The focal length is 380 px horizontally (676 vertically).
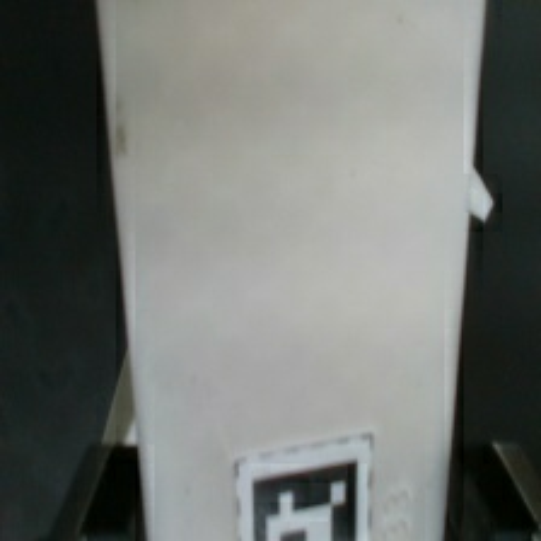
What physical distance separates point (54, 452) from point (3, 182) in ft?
0.312

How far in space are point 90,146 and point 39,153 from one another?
0.088 feet

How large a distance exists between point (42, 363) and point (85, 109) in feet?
0.292

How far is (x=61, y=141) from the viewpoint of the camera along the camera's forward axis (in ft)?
0.689

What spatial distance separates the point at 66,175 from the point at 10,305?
5.5cm

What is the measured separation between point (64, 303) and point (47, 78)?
7.1 cm

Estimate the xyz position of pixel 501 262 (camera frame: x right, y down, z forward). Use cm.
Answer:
(15.0, -0.2, 25.3)

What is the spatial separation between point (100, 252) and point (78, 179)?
25mm

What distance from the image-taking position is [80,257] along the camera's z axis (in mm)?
220

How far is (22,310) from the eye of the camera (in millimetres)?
221

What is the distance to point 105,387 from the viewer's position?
0.762ft

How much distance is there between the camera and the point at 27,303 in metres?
0.220

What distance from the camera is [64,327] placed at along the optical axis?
0.737ft

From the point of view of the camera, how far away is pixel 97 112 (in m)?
0.209

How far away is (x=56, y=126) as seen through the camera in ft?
0.683

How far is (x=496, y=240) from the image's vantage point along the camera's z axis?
25.0cm

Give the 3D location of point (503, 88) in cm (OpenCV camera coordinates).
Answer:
(14.0, -6.1, 23.4)

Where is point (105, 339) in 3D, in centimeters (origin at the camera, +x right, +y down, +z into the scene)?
(-10.1, 2.5, 22.8)
